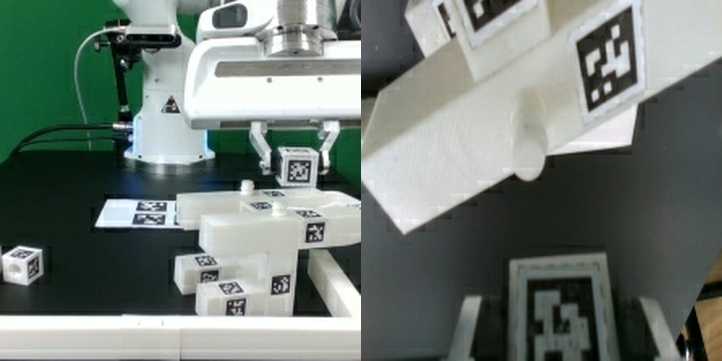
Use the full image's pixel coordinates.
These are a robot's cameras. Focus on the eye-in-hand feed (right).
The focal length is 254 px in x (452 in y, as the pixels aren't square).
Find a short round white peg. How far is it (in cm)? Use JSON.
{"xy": [527, 137], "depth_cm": 8.9}
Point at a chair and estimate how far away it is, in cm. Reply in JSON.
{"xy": [474, 121], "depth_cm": 10.2}
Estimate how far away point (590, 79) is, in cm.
9.7
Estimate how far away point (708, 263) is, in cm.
35.5
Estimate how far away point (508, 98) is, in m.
0.099
